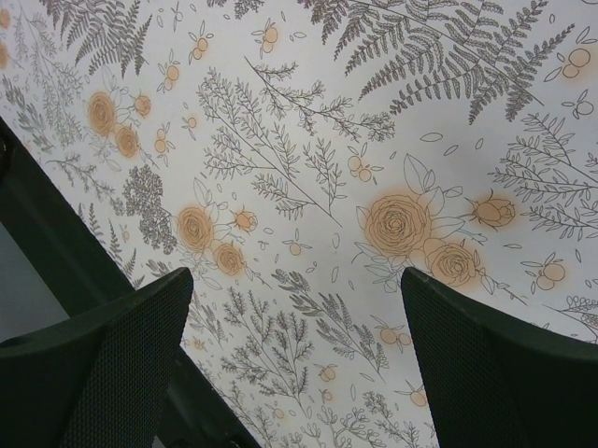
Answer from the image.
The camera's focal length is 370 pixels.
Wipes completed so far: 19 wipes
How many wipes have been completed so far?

19 wipes

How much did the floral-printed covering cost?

The photo can't tell its price.

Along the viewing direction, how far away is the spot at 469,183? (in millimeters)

Roughly 210 mm

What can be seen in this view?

A white surface printed with plants and orange-tinted flowers, a dark area beside it, and two dark gripper fingers.

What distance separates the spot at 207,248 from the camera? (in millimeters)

Roughly 312 mm

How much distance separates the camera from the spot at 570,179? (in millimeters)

Roughly 188 mm

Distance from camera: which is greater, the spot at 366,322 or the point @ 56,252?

The point @ 56,252

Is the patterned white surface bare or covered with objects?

The patterned surface is bare, with nothing resting on it.

